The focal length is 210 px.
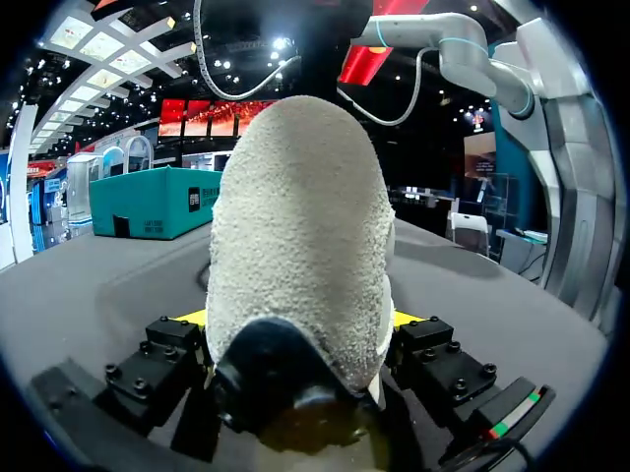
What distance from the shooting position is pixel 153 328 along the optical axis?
0.061m

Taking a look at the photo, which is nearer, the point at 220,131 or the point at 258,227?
the point at 258,227

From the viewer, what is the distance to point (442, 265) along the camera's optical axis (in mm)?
273

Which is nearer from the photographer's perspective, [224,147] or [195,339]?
[195,339]

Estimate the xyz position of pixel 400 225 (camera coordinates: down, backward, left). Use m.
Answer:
(-0.029, -0.581, -0.275)

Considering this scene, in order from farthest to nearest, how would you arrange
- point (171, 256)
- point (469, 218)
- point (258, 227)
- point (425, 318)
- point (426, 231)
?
1. point (469, 218)
2. point (426, 231)
3. point (171, 256)
4. point (425, 318)
5. point (258, 227)

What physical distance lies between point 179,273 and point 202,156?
17.793 feet

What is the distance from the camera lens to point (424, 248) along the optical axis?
0.360 metres

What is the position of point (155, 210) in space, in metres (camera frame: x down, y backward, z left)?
(-0.048, -0.323, 0.297)

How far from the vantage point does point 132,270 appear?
0.648ft

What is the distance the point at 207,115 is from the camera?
430.1cm

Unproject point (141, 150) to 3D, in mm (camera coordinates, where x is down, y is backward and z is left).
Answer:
(-2289, -3932, 4512)

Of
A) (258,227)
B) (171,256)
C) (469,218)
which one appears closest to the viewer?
(258,227)

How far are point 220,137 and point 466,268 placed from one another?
5550 mm

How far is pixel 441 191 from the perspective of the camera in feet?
8.352

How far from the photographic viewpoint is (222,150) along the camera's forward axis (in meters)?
4.641

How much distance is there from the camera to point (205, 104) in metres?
4.200

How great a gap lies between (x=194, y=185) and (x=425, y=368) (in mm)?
500

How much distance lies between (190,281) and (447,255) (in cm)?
40.4

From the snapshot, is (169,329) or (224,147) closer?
(169,329)

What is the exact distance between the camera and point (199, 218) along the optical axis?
1.500ft

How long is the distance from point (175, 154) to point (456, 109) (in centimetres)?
666.4

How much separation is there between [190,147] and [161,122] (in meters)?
1.332
